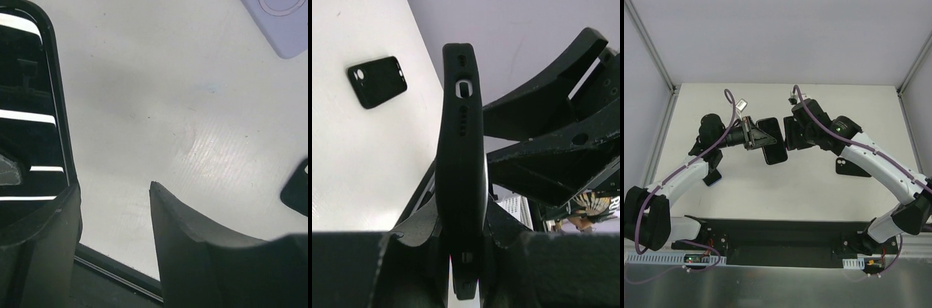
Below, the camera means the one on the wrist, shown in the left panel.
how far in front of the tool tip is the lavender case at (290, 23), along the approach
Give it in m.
0.248 m

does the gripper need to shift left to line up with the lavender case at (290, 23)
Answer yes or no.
no

